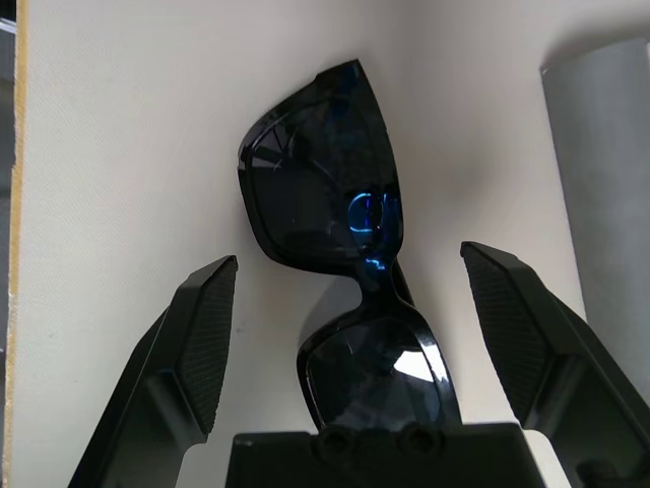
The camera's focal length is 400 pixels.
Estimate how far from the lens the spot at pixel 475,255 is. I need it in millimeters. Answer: 120 millimeters
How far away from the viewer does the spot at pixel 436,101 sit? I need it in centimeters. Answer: 14.9 centimeters
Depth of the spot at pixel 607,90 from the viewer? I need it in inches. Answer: 5.7 inches
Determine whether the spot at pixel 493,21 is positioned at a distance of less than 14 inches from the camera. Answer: Yes
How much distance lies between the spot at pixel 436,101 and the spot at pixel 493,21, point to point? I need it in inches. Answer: 1.5 inches
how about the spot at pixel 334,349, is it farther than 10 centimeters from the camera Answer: Yes
